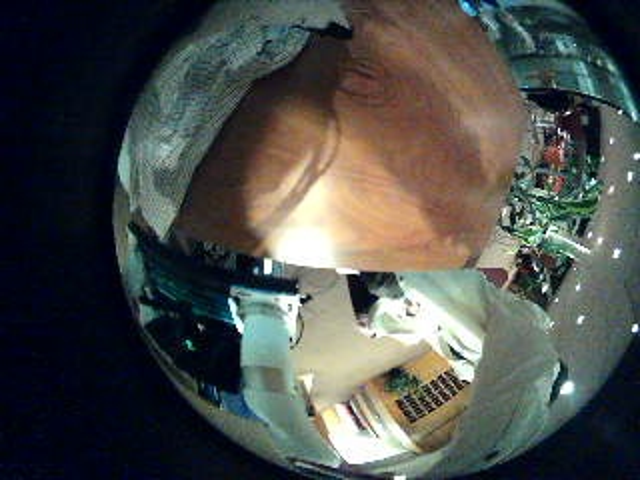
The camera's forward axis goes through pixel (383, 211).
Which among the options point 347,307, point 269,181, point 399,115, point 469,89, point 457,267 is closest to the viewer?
point 269,181

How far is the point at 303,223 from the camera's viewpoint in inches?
6.09

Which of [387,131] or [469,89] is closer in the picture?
[387,131]

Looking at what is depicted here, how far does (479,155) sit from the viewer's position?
0.254m

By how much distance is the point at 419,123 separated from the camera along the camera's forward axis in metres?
0.177

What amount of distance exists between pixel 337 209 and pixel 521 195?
2.843ft

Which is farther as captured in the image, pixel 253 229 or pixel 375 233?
pixel 375 233

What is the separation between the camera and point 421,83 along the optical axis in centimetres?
15.8

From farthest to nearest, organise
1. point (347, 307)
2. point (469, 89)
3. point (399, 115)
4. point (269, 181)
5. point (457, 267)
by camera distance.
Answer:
point (347, 307) > point (457, 267) > point (469, 89) > point (399, 115) > point (269, 181)

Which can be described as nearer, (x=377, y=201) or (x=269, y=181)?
(x=269, y=181)

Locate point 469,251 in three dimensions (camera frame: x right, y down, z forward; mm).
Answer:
(224, 104, 355)

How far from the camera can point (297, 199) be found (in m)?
0.144

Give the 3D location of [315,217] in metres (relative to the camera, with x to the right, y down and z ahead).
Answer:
(-0.077, 0.006, 0.159)

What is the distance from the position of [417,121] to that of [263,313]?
1.328ft

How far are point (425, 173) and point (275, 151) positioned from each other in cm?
18.7

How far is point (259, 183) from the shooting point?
12.1 cm

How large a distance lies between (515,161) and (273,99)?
1.838 feet

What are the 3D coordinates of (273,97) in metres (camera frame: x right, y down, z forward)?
(-0.107, -0.110, 0.099)

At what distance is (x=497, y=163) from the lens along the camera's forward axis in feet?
0.972

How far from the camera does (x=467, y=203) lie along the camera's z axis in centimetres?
28.0

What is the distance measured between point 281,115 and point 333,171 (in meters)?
0.079

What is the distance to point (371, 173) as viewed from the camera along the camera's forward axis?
17.2cm

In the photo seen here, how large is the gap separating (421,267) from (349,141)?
0.250 meters
